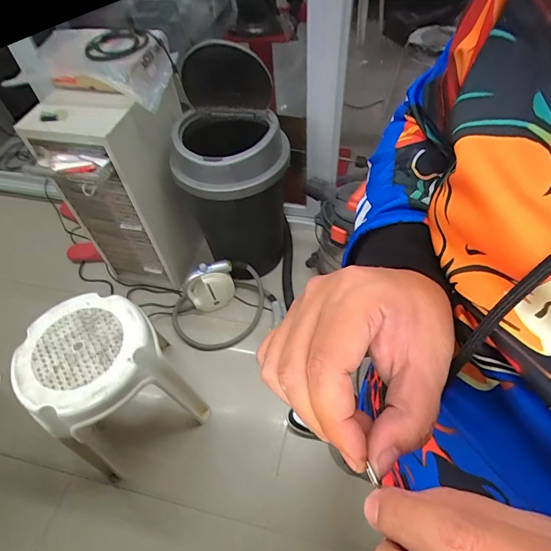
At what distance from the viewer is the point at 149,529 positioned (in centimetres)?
103.8

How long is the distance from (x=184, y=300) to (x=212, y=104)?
2.249 feet

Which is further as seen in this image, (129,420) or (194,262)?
(194,262)

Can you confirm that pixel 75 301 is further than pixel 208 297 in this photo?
No

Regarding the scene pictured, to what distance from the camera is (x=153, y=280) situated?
1526mm

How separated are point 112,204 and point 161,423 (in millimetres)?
718

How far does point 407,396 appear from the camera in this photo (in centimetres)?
17.2

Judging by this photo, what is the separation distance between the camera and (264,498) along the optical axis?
1076 mm

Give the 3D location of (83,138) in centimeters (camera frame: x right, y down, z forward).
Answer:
(-49.1, -35.1, 97.4)

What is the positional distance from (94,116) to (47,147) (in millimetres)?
154

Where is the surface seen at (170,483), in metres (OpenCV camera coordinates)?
(-0.295, 0.589, 1.075)

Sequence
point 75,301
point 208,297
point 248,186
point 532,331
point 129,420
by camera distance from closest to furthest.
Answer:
point 532,331 < point 75,301 < point 248,186 < point 129,420 < point 208,297

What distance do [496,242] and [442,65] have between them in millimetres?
196

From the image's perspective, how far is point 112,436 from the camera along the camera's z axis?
117.1cm

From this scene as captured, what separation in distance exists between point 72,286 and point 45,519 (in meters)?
0.838

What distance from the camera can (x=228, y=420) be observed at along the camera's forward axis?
120.6 centimetres

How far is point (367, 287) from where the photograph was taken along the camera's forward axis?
17.5 centimetres

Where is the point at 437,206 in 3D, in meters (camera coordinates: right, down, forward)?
(0.095, -0.040, 0.223)

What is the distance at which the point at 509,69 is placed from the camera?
19.8 cm

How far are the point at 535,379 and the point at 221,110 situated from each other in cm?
119.2

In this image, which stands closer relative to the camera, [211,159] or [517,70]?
[517,70]

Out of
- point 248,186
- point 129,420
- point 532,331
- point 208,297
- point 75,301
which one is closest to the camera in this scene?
point 532,331

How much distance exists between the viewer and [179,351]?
139.5 cm
